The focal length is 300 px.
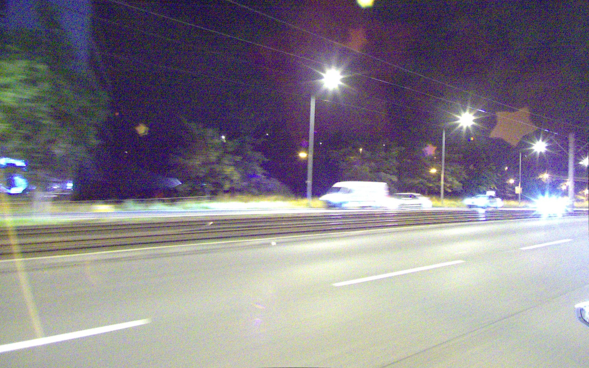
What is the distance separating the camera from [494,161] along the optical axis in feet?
235

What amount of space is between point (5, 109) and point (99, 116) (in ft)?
15.9

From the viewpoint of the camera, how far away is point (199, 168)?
1229 inches

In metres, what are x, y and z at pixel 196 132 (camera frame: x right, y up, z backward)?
(-10.34, 5.36, -31.16)

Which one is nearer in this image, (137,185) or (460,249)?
(460,249)

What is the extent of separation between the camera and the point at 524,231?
32.7ft

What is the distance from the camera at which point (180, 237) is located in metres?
7.31

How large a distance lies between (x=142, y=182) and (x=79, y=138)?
40655 millimetres

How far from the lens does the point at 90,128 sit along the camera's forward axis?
69.8 ft

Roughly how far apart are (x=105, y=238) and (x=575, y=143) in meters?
40.3

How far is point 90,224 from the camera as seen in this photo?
417 inches

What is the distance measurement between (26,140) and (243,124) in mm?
20192

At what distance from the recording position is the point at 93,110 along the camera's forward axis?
21.7 meters

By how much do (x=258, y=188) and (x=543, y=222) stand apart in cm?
2831

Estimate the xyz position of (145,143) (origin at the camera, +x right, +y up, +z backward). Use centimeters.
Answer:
(-3377, 926, -6763)

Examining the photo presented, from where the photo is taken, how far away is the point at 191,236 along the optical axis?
7499mm

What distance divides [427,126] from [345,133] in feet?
62.7

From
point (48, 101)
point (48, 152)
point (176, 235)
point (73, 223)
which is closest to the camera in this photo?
point (176, 235)

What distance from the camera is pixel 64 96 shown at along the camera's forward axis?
758 inches

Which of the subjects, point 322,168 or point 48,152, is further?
point 322,168

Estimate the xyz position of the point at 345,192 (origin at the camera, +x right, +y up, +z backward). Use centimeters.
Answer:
(456, -52, -2827)

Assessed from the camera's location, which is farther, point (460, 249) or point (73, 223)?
point (73, 223)

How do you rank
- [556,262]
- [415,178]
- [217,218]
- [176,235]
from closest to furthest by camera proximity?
[556,262], [176,235], [217,218], [415,178]
